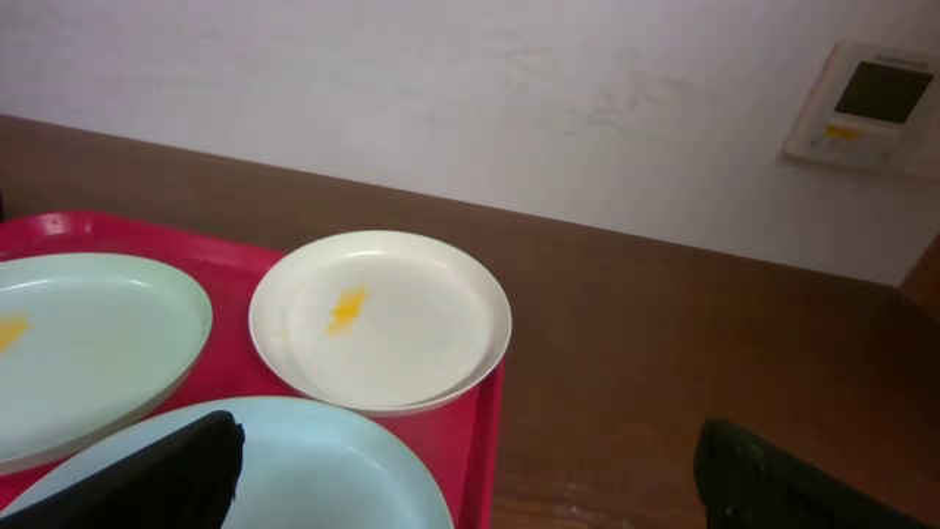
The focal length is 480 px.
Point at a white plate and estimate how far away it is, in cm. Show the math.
Location: (379, 321)
Edge pixels: (259, 285), (502, 356)
Size in the image = √((502 - 259)² + (356 - 285)²) = 253 px
Actual size ≈ 18.4 cm
Depth = focal length · actual size / size in the image = 480 · 18.4 / 253 = 34.9 cm
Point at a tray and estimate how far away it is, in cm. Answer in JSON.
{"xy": [448, 434], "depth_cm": 29.4}
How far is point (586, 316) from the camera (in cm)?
44.0
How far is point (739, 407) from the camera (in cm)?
36.7
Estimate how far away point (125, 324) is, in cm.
32.5
